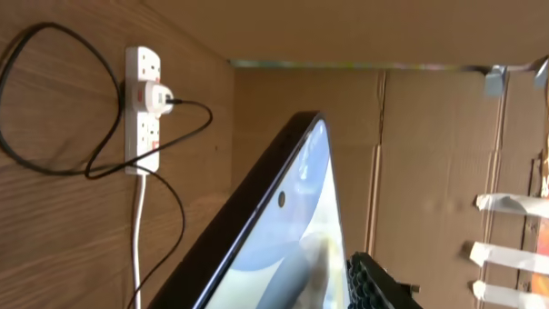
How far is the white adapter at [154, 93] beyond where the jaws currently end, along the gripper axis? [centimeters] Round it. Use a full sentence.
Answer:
Along where the gripper points, the separation between its tips and the white adapter at [154, 93] is 38 centimeters.
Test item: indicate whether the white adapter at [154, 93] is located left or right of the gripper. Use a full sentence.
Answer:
Relative to the gripper, the white adapter at [154, 93] is on the left.
